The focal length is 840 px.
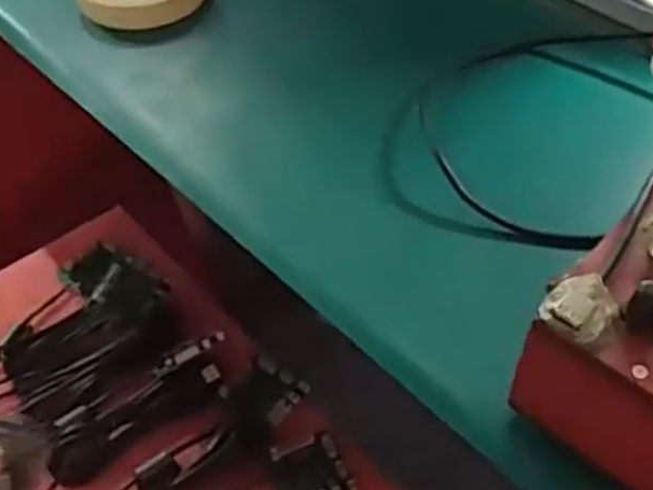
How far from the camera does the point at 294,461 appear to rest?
0.648m

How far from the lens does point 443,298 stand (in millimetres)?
457

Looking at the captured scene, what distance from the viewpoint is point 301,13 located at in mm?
626

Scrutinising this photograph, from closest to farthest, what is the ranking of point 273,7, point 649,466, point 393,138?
point 649,466 → point 393,138 → point 273,7

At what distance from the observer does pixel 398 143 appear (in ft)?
1.733

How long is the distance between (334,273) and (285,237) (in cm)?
4.1

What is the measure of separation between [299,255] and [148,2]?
0.269 metres

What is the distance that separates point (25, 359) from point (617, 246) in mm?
510

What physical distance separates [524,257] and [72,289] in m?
0.445

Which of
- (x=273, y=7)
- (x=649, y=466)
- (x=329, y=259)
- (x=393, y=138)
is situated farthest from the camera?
(x=273, y=7)

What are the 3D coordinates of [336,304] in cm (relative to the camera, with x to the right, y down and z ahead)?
(0.5, 3.1, 45.7)

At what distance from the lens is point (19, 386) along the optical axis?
0.693 metres

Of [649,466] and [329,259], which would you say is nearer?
[649,466]

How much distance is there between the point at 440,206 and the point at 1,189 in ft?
1.902

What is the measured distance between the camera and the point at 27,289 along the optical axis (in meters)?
0.746

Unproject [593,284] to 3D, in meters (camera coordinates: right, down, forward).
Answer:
(0.112, 0.016, 0.356)

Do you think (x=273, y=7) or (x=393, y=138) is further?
(x=273, y=7)

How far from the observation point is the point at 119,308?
2.328 feet

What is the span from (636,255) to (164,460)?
0.406 meters

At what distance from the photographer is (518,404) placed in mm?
399

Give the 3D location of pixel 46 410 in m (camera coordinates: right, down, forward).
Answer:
(-0.226, 0.133, 0.682)

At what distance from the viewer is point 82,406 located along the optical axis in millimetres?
675
